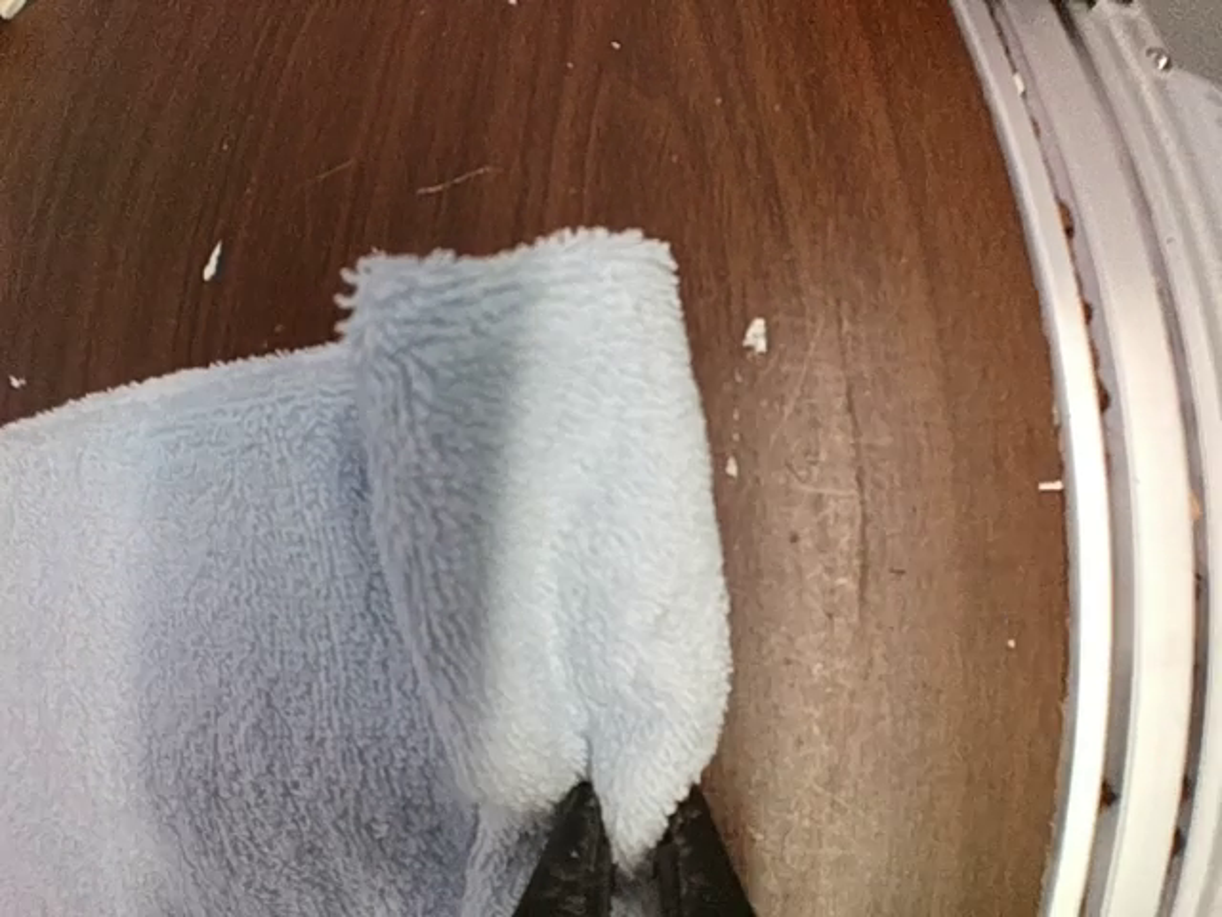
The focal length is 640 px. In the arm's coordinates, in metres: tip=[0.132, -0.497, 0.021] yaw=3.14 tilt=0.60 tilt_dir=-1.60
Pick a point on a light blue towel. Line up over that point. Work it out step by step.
Light blue towel: at (363, 591)
Spot straight below the gripper: (633, 811)
Error right in the image ~ -0.044 m
Error up in the image ~ 0.035 m
Image right, in the arm's axes = (cos(yaw), sin(yaw)) = (cos(3.14), sin(3.14)) = (-1.000, 0.002)
Image up, in the arm's axes = (-sin(yaw), cos(yaw)) = (-0.002, -1.000)
Move = error right * image right + error up * image up = -0.044 * (-1.000, 0.002) + 0.035 * (-0.002, -1.000) = (0.044, -0.035) m
Target = tip + move = (0.132, -0.497) + (0.044, -0.035) = (0.176, -0.532) m
Length of the move = sqrt(0.044**2 + (-0.035)**2) = 0.056 m
Already lined up (within 0.02 m)? 0.056 >= 0.02, so no
